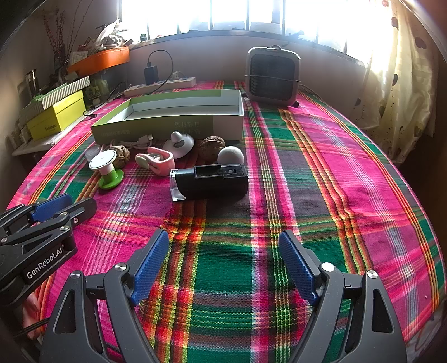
Operator: Looking at this photo, what's the depth of the green-based white stand at (107, 167) in cm?
Robot: That's 14.7 cm.
Operator: Depth of pixel (316, 265) from the viewer in cm?
Robot: About 7.0 cm from the camera.
Operator: Need to know the nearer one: the white round gadget at (179, 143) or pixel (229, 229).
Robot: Should be pixel (229, 229).
Operator: Hey, which is nearer the camera, the small grey heater at (272, 78) or pixel (227, 84)?
Robot: The closer one is the small grey heater at (272, 78).
Operator: Between pixel (159, 255) and the shallow green-and-white cardboard box at (167, 126), which is at greater depth?
Robot: The shallow green-and-white cardboard box at (167, 126) is more distant.
Operator: Is the gap between the camera and pixel (162, 319) smaller than 3 cm? Answer yes or no.
Robot: No
